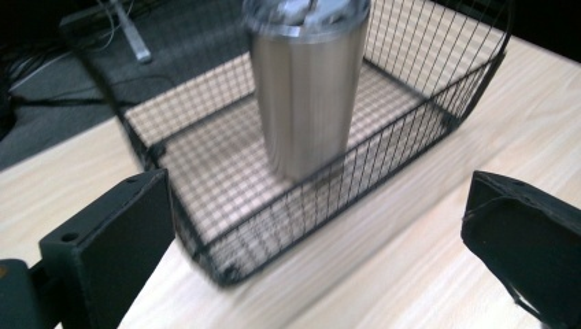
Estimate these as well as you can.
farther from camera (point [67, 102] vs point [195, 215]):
Point [67, 102]
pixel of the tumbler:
[308, 81]
